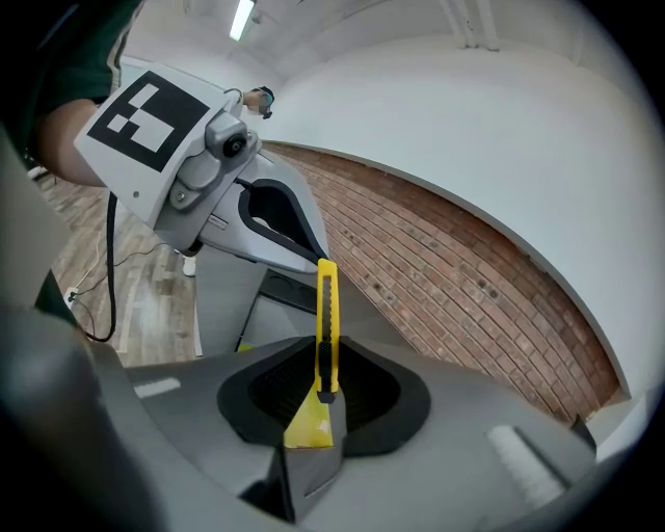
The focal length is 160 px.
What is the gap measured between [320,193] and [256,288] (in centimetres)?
106.0

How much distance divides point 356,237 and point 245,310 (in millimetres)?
788

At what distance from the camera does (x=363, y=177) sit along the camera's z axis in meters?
1.011

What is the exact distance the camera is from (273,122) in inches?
83.44

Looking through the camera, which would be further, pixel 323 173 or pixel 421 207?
pixel 323 173

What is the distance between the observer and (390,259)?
837 mm

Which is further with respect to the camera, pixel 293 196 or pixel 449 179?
pixel 449 179

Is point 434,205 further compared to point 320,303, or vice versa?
point 434,205

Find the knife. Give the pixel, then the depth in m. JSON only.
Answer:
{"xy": [325, 300], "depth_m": 0.118}

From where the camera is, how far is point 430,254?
698mm

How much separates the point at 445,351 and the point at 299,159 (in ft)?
6.815

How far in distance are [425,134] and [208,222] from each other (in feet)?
3.298

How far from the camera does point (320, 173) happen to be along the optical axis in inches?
51.92

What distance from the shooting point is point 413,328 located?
70.5cm

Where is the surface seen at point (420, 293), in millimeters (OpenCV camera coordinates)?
(447, 158, 710)

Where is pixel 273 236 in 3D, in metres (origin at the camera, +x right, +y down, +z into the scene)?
(-0.042, -0.019, 0.113)

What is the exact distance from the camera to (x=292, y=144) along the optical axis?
160.3 cm

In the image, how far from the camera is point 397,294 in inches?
30.95
